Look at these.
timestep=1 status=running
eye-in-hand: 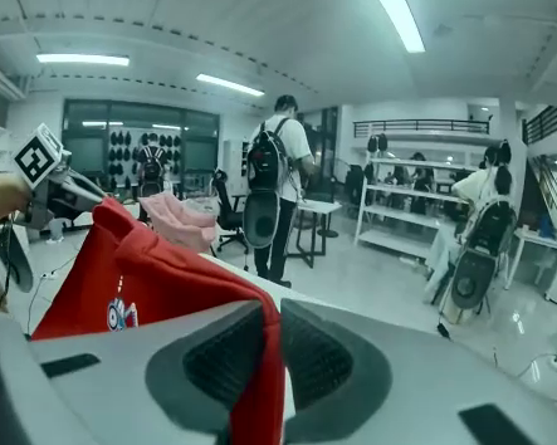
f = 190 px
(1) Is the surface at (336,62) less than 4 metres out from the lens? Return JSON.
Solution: {"value": true}
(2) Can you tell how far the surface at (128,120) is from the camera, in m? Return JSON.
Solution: {"value_m": 3.01}
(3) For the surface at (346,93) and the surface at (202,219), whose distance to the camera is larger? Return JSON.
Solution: {"value": "surface at (346,93)"}
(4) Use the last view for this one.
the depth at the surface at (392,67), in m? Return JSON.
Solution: {"value_m": 2.04}
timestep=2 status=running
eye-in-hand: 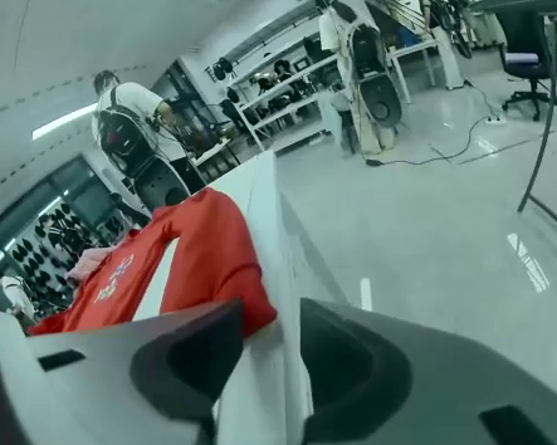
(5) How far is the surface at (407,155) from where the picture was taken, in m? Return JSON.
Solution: {"value_m": 1.41}
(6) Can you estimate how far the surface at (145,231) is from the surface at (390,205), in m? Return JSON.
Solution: {"value_m": 1.33}
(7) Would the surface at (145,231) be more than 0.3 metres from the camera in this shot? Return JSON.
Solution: {"value": true}
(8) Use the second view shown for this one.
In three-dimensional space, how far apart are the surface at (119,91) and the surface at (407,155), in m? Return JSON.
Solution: {"value_m": 2.24}
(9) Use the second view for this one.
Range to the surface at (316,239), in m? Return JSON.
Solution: {"value_m": 1.31}
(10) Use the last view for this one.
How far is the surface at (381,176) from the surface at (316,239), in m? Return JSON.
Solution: {"value_m": 0.76}
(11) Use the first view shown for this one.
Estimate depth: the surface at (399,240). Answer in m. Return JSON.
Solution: {"value_m": 2.86}
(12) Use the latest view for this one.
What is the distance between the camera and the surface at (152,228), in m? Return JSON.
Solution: {"value_m": 0.44}
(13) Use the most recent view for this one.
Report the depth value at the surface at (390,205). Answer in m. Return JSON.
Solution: {"value_m": 1.16}
